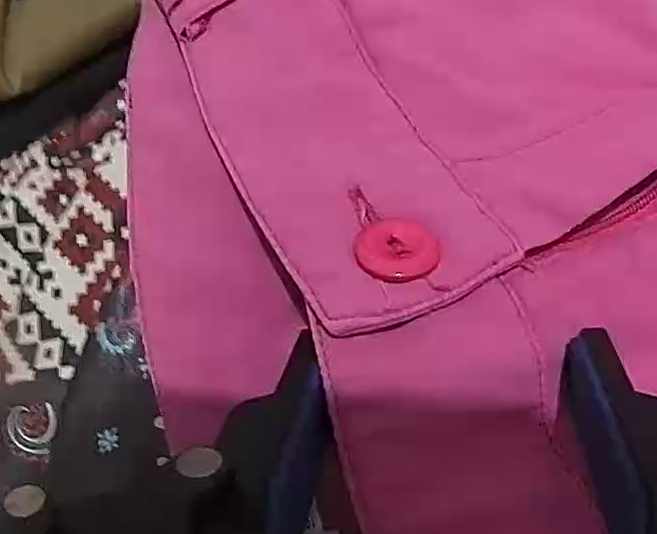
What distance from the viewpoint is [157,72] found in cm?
15.0

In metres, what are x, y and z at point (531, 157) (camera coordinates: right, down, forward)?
(0.045, -0.024, 0.131)

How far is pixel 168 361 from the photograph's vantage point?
0.401 feet

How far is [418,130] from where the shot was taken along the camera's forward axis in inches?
5.31

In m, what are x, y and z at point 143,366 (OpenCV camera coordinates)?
(-0.046, 0.025, 0.147)

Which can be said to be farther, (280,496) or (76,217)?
(76,217)

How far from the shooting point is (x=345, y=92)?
0.14m

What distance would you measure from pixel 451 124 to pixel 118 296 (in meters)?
0.10

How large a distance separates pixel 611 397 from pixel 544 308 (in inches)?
1.20

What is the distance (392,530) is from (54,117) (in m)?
0.22

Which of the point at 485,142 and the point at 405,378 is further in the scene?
the point at 485,142

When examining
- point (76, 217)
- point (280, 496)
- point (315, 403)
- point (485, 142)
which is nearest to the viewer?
point (280, 496)

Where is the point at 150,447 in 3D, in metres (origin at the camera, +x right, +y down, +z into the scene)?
(-0.043, 0.042, 0.136)

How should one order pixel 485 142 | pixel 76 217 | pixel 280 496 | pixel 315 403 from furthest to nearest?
pixel 76 217 > pixel 485 142 > pixel 315 403 > pixel 280 496

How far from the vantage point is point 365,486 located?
10.1cm

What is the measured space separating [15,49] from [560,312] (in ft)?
0.79

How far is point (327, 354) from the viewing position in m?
0.11

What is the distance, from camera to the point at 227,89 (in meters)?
0.14

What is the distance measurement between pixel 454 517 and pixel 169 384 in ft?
0.20

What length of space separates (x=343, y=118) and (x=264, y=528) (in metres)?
0.09

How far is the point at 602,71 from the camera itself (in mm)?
149

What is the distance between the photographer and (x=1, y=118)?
9.38 inches

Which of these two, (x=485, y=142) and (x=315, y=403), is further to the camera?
(x=485, y=142)
